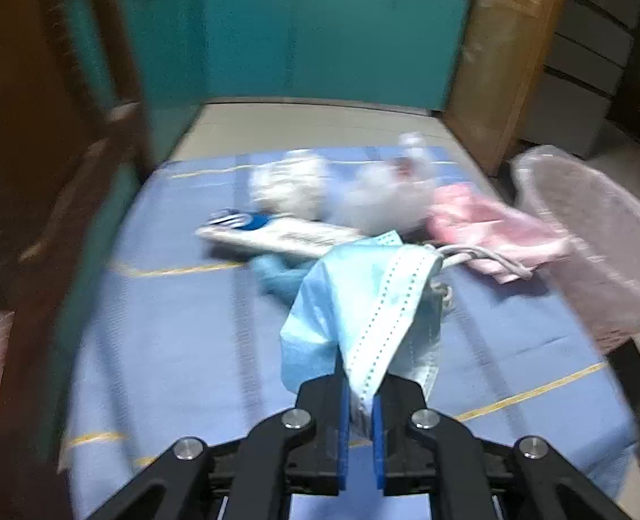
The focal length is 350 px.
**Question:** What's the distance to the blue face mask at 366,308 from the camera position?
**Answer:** 0.106 metres

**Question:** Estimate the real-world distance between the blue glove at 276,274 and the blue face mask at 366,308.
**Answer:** 0.161 metres

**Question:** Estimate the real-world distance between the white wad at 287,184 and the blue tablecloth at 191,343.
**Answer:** 0.160 metres

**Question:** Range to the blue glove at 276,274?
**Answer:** 0.260 metres

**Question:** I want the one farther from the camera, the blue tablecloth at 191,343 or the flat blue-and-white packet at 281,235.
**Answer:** the flat blue-and-white packet

